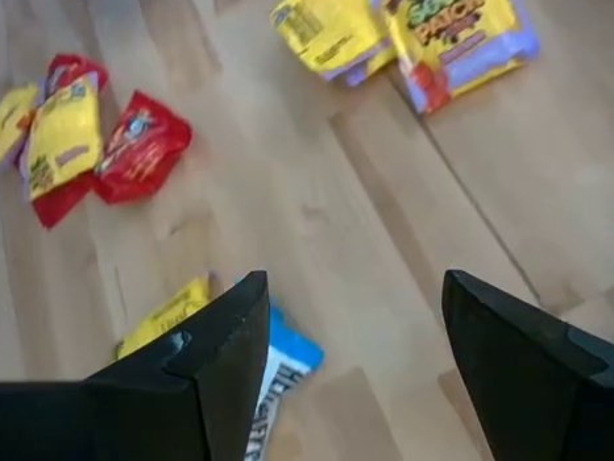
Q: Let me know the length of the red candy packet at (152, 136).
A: About 2.9 inches
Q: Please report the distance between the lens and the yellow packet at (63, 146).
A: About 11.2 inches
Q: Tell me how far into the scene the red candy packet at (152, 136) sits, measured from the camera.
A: About 11.1 inches
